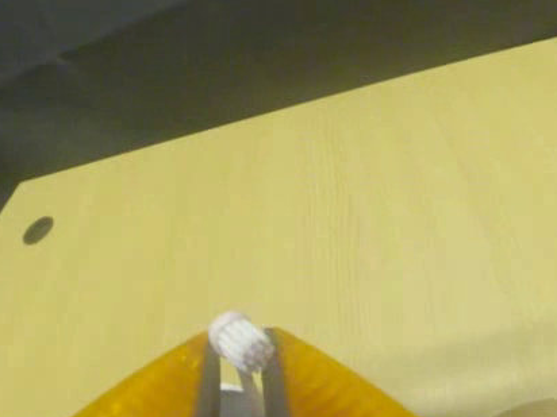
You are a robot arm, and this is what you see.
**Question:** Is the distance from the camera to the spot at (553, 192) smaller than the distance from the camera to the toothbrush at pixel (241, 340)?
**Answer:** No.

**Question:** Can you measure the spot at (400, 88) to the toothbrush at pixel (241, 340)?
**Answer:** Around 424 millimetres.

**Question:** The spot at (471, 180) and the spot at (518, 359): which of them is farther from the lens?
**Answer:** The spot at (471, 180).

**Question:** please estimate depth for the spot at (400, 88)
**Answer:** Around 475 millimetres.

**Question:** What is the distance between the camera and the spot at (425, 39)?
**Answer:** Around 449 millimetres.

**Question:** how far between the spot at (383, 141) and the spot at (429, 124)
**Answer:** Around 49 millimetres.

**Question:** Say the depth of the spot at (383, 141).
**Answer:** Around 420 millimetres.

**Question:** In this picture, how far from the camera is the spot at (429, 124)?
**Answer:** Around 409 millimetres.

